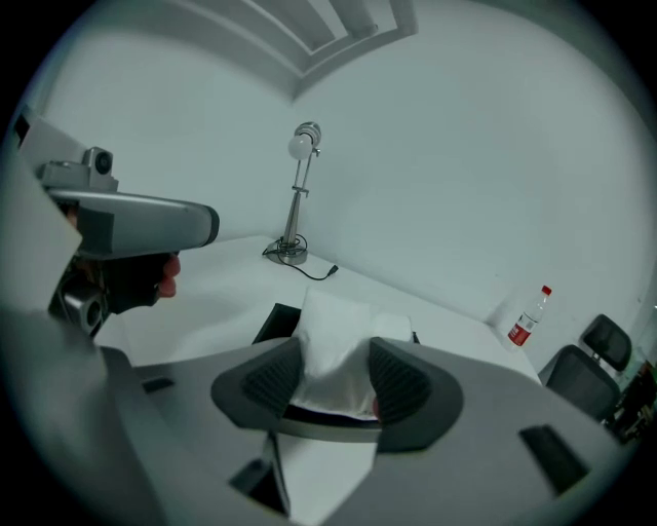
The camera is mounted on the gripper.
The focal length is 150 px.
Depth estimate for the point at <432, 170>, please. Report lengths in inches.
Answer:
15.7 in
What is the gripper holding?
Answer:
A soft white object, like a packet
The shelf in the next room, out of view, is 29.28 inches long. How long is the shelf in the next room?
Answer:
29.28 inches
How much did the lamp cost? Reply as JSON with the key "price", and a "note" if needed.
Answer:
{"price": null, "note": "The photo can't show what the lamp cost."}
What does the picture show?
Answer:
A gripper with dark fingers is at a white table with a desk lamp and a red-capped bottle on it, and there is a dark chair to the right.
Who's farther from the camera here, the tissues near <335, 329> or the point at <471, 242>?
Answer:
The point at <471, 242>
